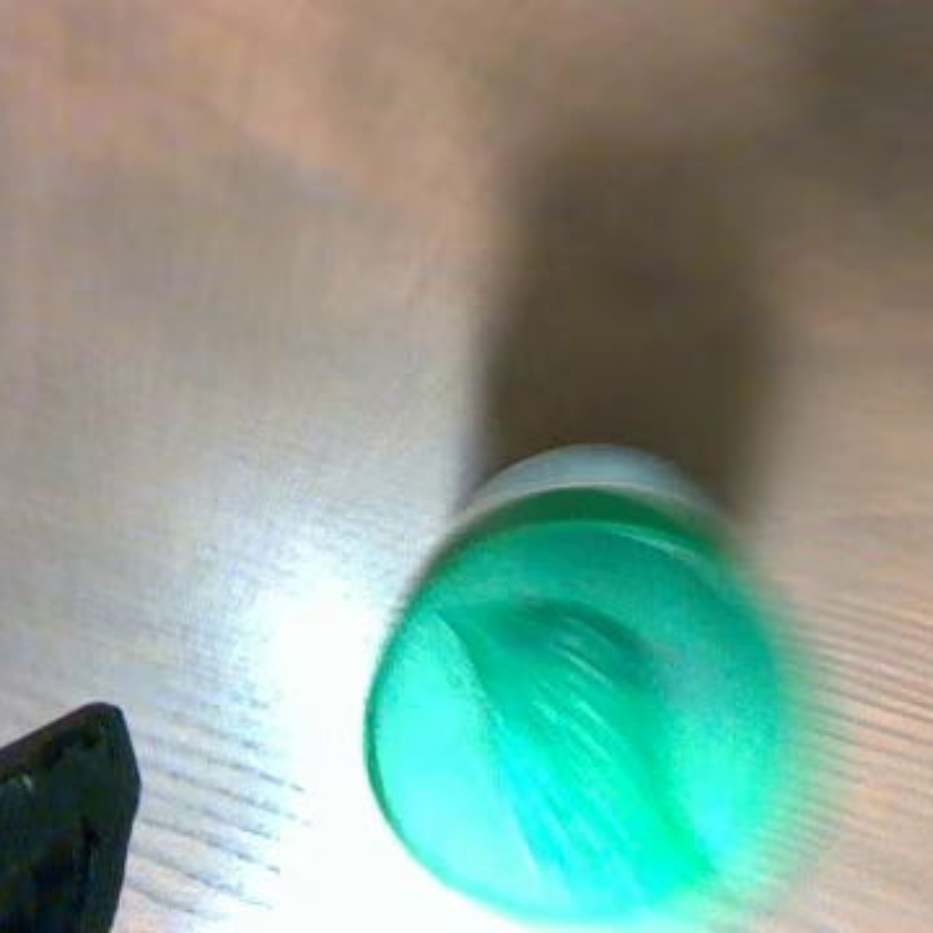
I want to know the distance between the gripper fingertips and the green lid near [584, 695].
2 centimeters
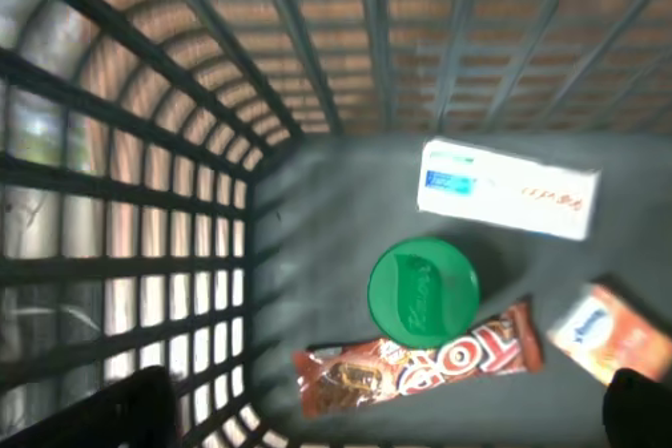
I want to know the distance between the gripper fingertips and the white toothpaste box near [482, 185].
25 centimeters
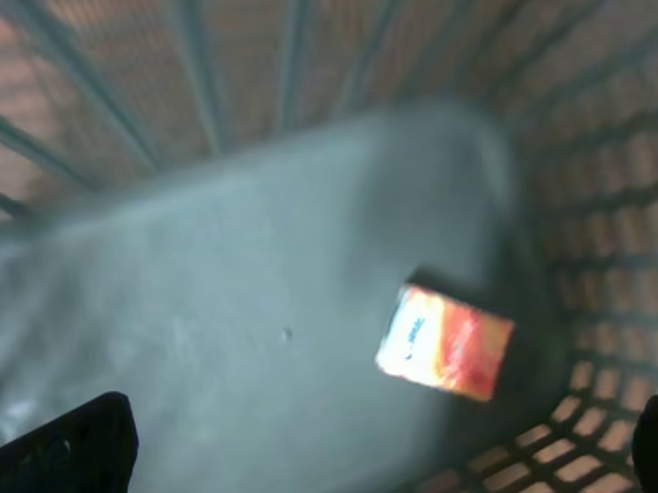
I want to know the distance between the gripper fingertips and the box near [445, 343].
23 centimeters
